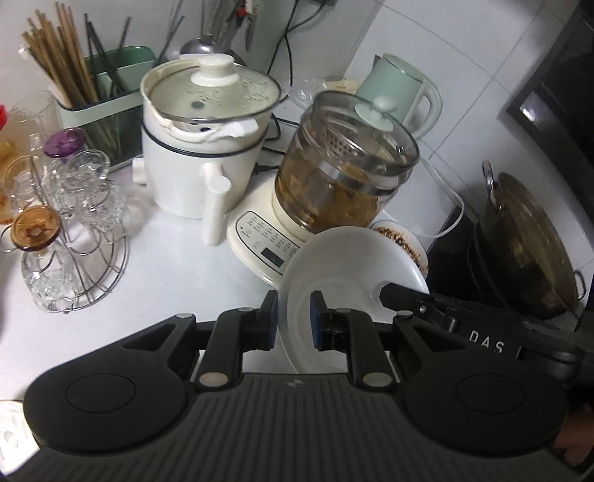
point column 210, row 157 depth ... 294 millimeters.
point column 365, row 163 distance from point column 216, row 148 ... 162 millimeters.
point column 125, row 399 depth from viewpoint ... 46 millimeters.
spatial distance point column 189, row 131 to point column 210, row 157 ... 40 millimeters.
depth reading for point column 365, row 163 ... 282 millimeters.
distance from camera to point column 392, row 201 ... 593 millimeters.
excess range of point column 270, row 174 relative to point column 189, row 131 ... 206 millimeters.
